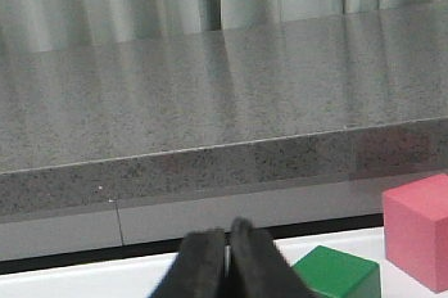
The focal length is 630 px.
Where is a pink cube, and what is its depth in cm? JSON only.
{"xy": [443, 221], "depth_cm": 44.7}
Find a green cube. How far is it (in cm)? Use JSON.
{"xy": [345, 281], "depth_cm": 40.6}
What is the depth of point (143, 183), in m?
0.545
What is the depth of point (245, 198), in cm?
56.1
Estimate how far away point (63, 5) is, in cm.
114.6
